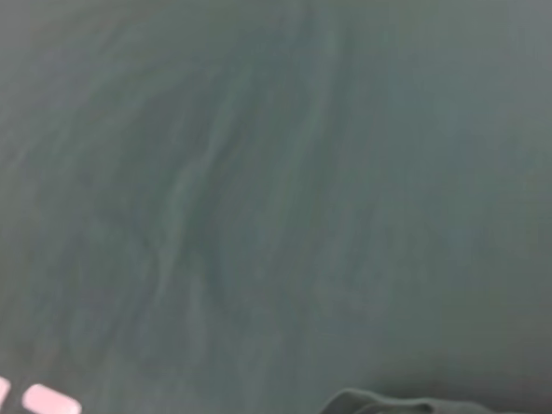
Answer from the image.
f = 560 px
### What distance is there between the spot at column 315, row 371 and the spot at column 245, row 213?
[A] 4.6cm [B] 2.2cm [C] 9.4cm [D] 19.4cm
C

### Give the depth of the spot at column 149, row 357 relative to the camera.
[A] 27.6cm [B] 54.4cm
A

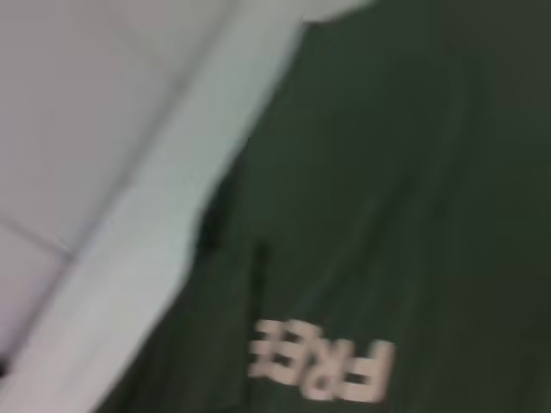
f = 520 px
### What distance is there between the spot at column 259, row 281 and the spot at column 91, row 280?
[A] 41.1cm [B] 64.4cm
A

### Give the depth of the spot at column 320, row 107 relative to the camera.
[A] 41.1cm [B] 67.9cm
B

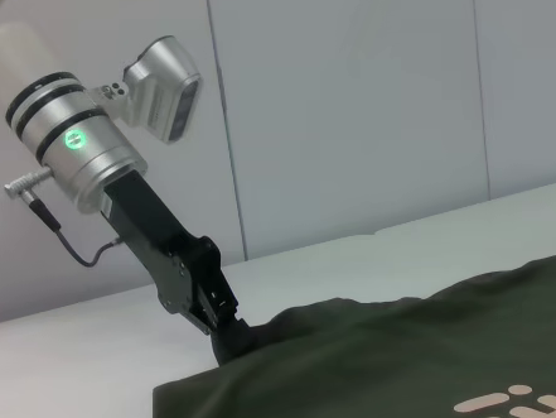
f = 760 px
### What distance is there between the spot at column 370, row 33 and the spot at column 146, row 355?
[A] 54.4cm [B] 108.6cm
A

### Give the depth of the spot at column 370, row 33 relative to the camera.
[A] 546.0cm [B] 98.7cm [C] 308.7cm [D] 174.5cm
B

